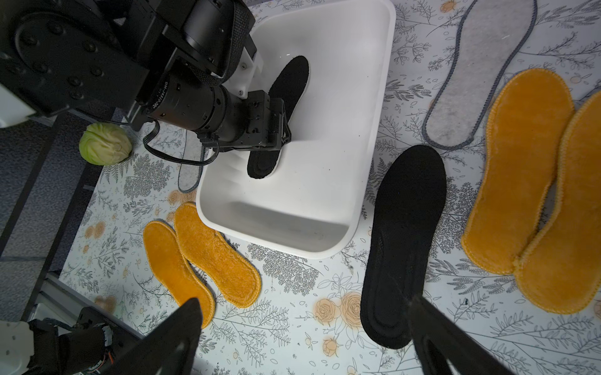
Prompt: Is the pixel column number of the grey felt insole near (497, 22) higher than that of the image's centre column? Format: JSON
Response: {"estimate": "yes"}

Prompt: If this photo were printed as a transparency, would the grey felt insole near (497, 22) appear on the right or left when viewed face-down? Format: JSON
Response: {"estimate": "left"}

